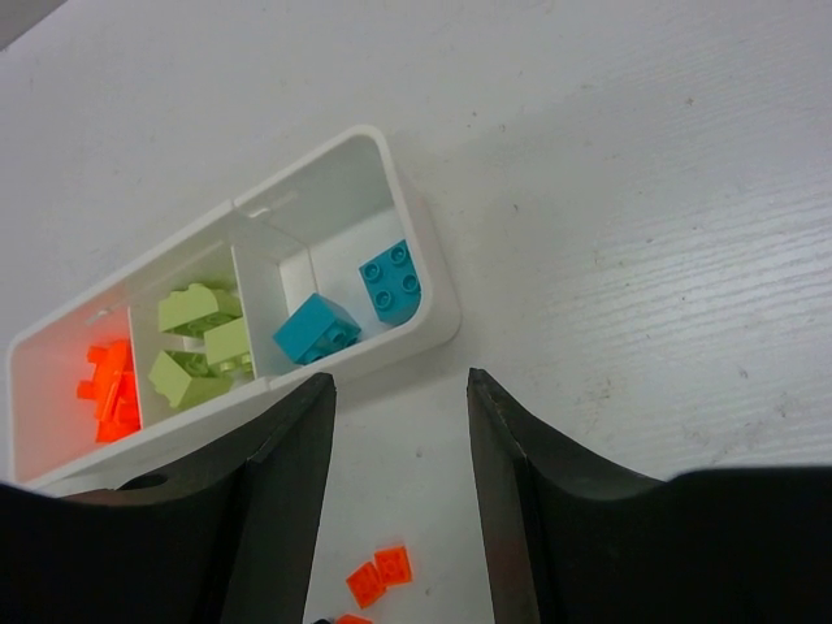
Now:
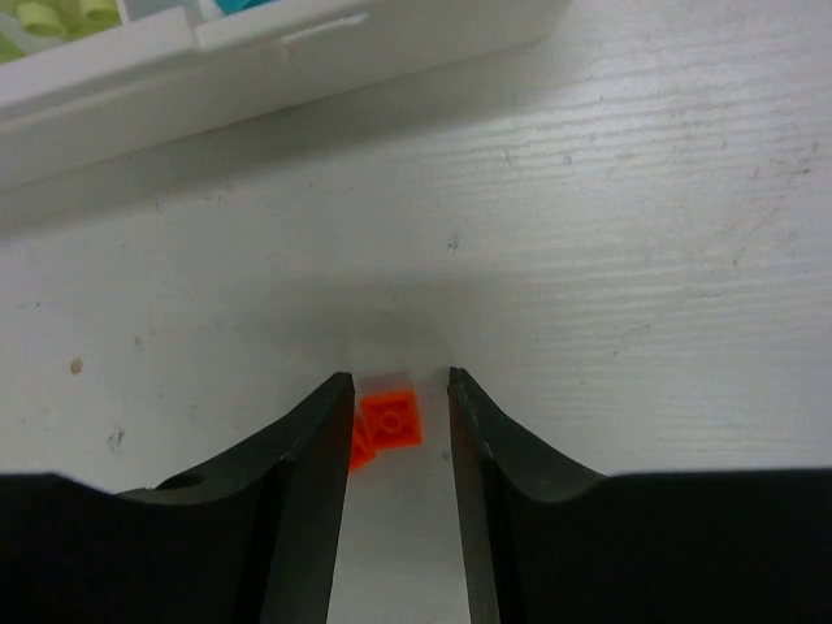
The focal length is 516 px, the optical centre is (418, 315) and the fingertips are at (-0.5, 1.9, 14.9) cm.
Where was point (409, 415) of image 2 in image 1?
[401, 562]
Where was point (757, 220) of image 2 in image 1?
[586, 428]
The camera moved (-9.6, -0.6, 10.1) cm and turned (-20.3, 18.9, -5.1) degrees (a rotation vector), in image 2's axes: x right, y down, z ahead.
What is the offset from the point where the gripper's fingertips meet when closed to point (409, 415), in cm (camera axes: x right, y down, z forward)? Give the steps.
Same point in image 1: (401, 562)
Lens distortion: small
Without the rotation = (401, 562) rotated by (20.3, -18.9, 5.1) degrees = (217, 361)
Shift in x = 217 − 409 = -192 px
Pixels from centre = 217 − 418 = -201 px
Depth = (focal length × move right − pixels from centre × move ahead) ÷ shift = (516 × (-9.6) − (-201) × 10.1) ÷ (-192) = (-4953.6 − (-2030.1)) ÷ (-192) = -2923.5 ÷ (-192) = 15.2 cm
Right of the camera = (x − centre x) × depth ÷ focal length = (409 − 418) × 15.2 ÷ 516 = -0.3 cm
Down from the camera = (y − centre y) × depth ÷ focal length = (415 − 315) × 15.2 ÷ 516 = 2.9 cm
From the fingertips = (right, down, depth) − fingertips = (-0.3, 2.9, 15.2) − (-0.5, 1.9, 14.9) = (0.2, 1.0, 0.3) cm
Between the fingers? yes
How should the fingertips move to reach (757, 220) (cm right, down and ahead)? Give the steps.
Same point in image 1: (586, 428)
Lens distortion: small
Without the rotation = (586, 428) rotated by (20.3, -18.9, 5.1) degrees = (406, 247)
Shift in x = 406 − 757 = -351 px
Pixels from centre = 406 − 418 = -12 px
Depth = (focal length × move right − pixels from centre × move ahead) ÷ shift = (516 × (-9.6) − (-12) × 10.1) ÷ (-351) = (-4953.6 − (-121.2)) ÷ (-351) = -4832.4 ÷ (-351) = 13.8 cm
Right of the camera = (x − centre x) × depth ÷ focal length = (757 − 418) × 13.8 ÷ 516 = 9.1 cm
Down from the camera = (y − centre y) × depth ÷ focal length = (220 − 315) × 13.8 ÷ 516 = -2.5 cm
From the fingertips = (right, down, depth) − fingertips = (9.1, -2.5, 13.8) − (-0.5, 1.9, 14.9) = (9.6, -4.4, -1.1) cm
Between the fingers? no
